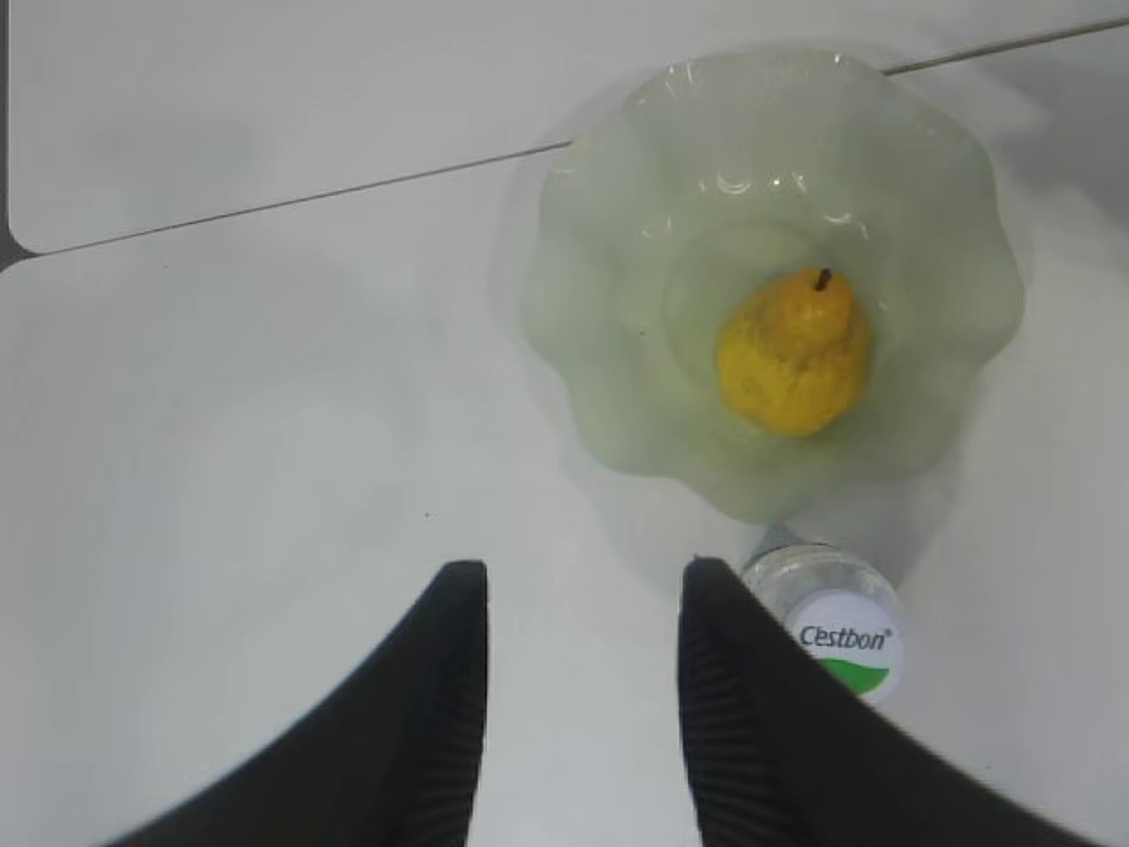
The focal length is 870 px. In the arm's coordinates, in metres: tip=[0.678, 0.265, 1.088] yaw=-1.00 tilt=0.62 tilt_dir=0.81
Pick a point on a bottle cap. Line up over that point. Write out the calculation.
Bottle cap: at (844, 639)
Going straight down, the gripper lands at: (679, 608)
Offset right in the image ≈ 0.052 m
Offset up in the image ≈ -0.006 m
Image right, in the arm's axes = (cos(yaw), sin(yaw)) = (cos(-1.00), sin(-1.00)) = (0.540, -0.841)
Image up, in the arm's axes = (-sin(yaw), cos(yaw)) = (0.841, 0.540)
Move = offset right * image right + offset up * image up = 0.052 * (0.540, -0.841) + (-0.006) * (0.841, 0.540) = (0.023, -0.047) m
Goal = tip + move = (0.678, 0.265) + (0.023, -0.047) = (0.701, 0.218) m
Length of the move = sqrt(0.023^2 + (-0.047)^2) = 0.052 m
Lined up to begin with (within 0.02 m)? 0.052 >= 0.02, so no
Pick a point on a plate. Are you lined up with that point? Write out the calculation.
Plate: at (600, 318)
Going straight down, the gripper lands at: (679, 608)
Offset right in the image ≈ -0.036 m
Offset up in the image ≈ 0.141 m
Image right, in the arm's axes = (cos(yaw), sin(yaw)) = (cos(-1.00), sin(-1.00)) = (0.540, -0.841)
Image up, in the arm's axes = (-sin(yaw), cos(yaw)) = (0.841, 0.540)
Move = offset right * image right + offset up * image up = -0.036 * (0.540, -0.841) + 0.141 * (0.841, 0.540) = (0.099, 0.106) m
Goal = tip + move = (0.678, 0.265) + (0.099, 0.106) = (0.777, 0.371) m
Length of the move = sqrt(0.099^2 + 0.106^2) = 0.145 m
Lined up (within 0.02 m)? 0.145 >= 0.02, so no
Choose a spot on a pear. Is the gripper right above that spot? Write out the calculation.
Pear: at (794, 353)
Going straight down, the gripper lands at: (679, 608)
Offset right in the image ≈ 0.053 m
Offset up in the image ≈ 0.105 m
Image right, in the arm's axes = (cos(yaw), sin(yaw)) = (cos(-1.00), sin(-1.00)) = (0.540, -0.841)
Image up, in the arm's axes = (-sin(yaw), cos(yaw)) = (0.841, 0.540)
Move = offset right * image right + offset up * image up = 0.053 * (0.540, -0.841) + 0.105 * (0.841, 0.540) = (0.117, 0.012) m
Goal = tip + move = (0.678, 0.265) + (0.117, 0.012) = (0.795, 0.277) m
Length of the move = sqrt(0.117^2 + 0.012^2) = 0.118 m
Lined up (within 0.02 m)? 0.118 >= 0.02, so no
